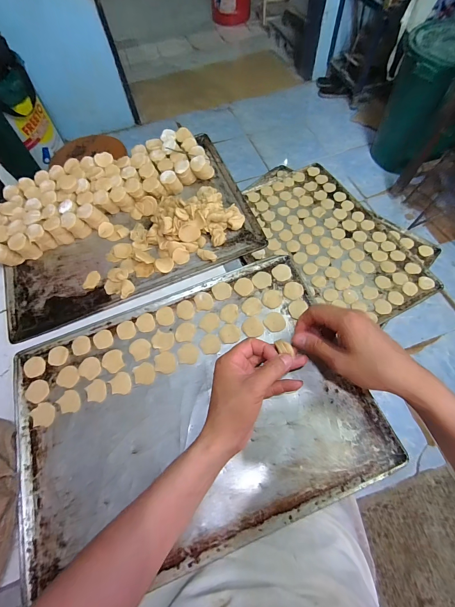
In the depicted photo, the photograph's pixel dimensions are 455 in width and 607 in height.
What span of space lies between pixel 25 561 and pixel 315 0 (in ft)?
8.83

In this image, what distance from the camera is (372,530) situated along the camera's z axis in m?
0.92

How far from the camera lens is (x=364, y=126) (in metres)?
1.76

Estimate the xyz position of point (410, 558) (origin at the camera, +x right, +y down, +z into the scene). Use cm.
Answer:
(59.0, 81.8, 88.7)

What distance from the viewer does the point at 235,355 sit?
13.47 inches

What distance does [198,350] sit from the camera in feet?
1.35

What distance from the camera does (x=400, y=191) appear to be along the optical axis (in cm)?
146.3

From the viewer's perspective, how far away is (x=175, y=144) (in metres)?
0.56

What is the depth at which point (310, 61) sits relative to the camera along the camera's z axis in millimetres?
1977

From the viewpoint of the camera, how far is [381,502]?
0.96 m

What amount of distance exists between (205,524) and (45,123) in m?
2.00

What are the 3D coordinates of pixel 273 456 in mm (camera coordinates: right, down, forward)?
(58, 192, 349)

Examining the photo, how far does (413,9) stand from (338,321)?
1930 mm

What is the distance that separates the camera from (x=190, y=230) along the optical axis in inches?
19.23

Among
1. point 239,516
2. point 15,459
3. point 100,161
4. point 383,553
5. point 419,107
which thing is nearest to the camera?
point 239,516

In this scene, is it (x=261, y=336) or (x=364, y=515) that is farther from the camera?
(x=364, y=515)

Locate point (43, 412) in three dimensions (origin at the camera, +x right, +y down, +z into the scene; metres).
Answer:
(-0.257, 0.152, 0.396)

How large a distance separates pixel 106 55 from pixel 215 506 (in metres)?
2.23

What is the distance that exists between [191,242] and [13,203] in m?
0.34

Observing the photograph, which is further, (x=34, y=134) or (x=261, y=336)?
(x=34, y=134)

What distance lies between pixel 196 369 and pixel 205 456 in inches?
5.16

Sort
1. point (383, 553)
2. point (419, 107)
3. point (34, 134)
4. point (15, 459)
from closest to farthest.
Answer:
1. point (15, 459)
2. point (383, 553)
3. point (419, 107)
4. point (34, 134)

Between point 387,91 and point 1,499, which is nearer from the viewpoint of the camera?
point 1,499
